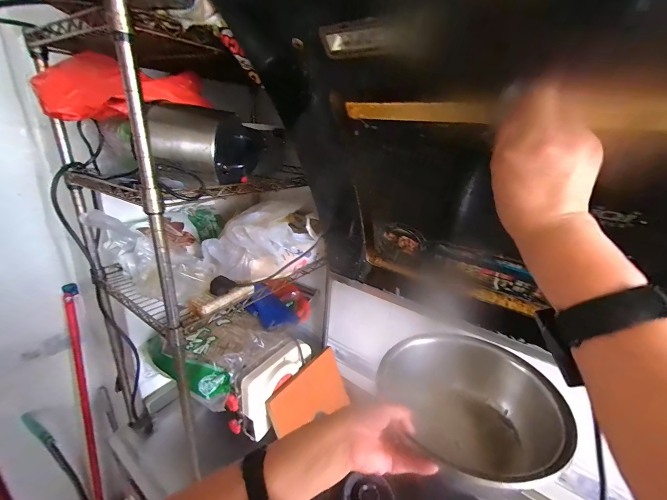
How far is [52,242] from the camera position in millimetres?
827

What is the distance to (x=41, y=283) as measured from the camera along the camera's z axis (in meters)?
0.954

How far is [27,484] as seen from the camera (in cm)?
93.5

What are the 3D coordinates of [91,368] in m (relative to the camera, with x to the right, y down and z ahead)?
(-0.802, 0.394, 0.952)

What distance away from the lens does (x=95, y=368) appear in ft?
3.145

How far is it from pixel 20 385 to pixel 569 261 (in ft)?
4.339

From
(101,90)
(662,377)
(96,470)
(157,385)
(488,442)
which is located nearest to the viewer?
(662,377)

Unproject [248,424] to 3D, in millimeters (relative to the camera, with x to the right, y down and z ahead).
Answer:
(-219, 448, 741)

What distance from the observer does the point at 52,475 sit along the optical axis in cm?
97.9

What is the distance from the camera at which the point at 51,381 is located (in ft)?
2.936

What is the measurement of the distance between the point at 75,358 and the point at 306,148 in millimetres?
986

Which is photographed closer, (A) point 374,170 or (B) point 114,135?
(B) point 114,135

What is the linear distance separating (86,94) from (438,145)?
0.635 meters

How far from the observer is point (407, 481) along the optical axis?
0.730 meters

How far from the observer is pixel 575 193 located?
9.51 inches

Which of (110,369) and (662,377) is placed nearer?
(662,377)

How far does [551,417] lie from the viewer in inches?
15.96

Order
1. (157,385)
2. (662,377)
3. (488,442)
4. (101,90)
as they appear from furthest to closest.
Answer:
(157,385) > (101,90) > (488,442) > (662,377)

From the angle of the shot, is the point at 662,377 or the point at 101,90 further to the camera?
the point at 101,90

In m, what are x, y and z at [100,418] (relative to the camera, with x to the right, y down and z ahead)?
(-0.820, 0.594, 1.013)

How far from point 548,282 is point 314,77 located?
0.521 meters

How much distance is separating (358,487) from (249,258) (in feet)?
1.894

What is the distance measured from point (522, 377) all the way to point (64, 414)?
1.331 m
